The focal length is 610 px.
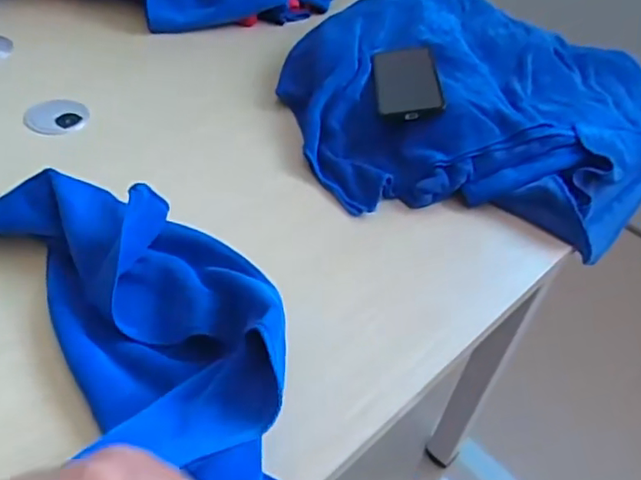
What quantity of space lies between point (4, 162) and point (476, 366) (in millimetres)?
851

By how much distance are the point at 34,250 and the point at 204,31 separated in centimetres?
50.4

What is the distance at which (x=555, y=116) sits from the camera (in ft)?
2.418

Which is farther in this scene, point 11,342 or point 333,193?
point 333,193

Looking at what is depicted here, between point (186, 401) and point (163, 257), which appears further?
point (163, 257)

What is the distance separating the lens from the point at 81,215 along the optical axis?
53.4 cm

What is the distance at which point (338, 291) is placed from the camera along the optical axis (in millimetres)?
573

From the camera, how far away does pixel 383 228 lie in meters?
0.621

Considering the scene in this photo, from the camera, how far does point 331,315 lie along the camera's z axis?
0.553 meters

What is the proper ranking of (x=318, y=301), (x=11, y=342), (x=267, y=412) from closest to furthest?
1. (x=267, y=412)
2. (x=11, y=342)
3. (x=318, y=301)

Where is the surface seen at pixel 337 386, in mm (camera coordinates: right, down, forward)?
(14, 119, 492)

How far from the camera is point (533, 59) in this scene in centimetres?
87.1

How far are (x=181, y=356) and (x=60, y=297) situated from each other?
12.0 centimetres

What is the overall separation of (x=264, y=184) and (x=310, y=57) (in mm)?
205

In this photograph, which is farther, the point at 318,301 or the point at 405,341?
the point at 318,301

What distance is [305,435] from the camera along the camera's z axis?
0.461m

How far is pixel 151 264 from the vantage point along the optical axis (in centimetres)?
52.9

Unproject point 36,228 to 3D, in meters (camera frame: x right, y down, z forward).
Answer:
(-0.250, -0.010, 0.533)

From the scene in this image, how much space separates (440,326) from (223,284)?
189 millimetres

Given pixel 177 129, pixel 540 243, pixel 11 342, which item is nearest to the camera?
pixel 11 342

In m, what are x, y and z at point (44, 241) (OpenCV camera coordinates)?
(-0.256, 0.002, 0.562)

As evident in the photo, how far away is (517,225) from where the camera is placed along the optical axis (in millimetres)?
664

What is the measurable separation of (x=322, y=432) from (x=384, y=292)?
150 mm
